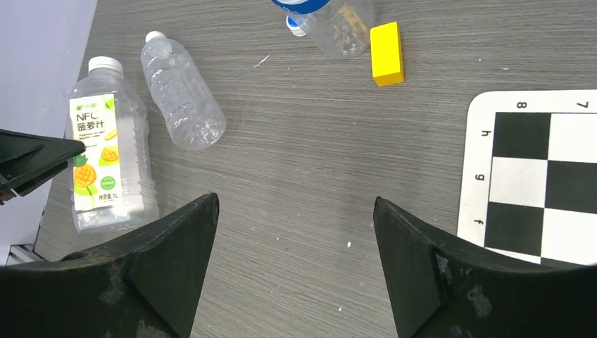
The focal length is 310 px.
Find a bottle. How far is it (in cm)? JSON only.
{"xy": [185, 101], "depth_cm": 33.2}
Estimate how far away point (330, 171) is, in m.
0.315
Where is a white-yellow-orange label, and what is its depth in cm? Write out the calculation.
Pixel: (96, 165)
Edge pixels: (90, 96), (99, 207)
Size in the image = √((99 − 90)² + (207 − 96)²) = 111 px
Physical size ≈ 13.8 cm
Depth = focal length × physical size ÷ size in the image = 310 × 13.8 ÷ 111 = 38.5 cm
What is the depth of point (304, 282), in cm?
31.2
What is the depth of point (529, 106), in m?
0.242
